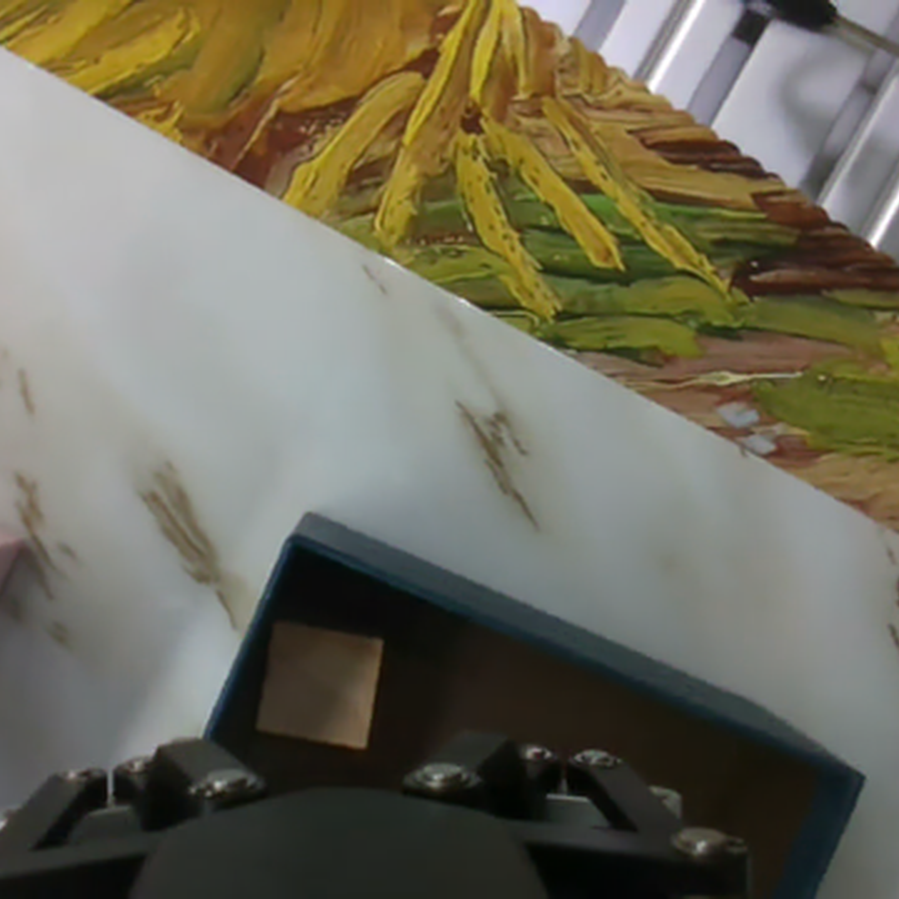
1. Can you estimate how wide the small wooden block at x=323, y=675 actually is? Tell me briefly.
About 30 millimetres across.
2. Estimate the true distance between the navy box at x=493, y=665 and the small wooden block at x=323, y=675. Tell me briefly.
Approximately 58 millimetres.
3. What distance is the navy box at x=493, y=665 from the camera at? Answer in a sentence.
I'd say 334 millimetres.
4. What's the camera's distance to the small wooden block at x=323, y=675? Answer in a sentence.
I'd estimate 305 millimetres.
